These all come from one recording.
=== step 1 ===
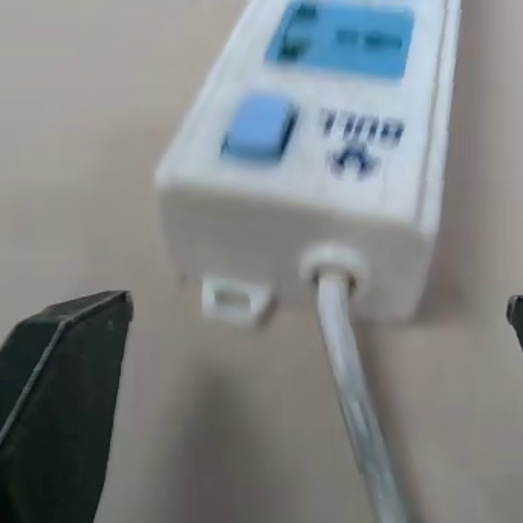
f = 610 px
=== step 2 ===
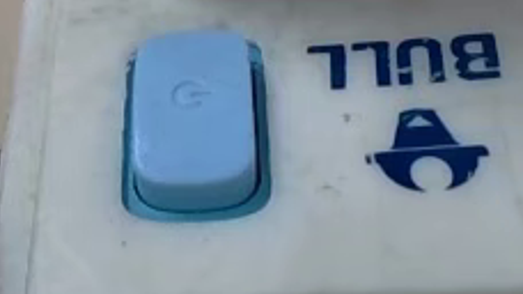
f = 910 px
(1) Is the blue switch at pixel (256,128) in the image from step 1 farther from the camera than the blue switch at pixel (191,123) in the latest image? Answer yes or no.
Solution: yes
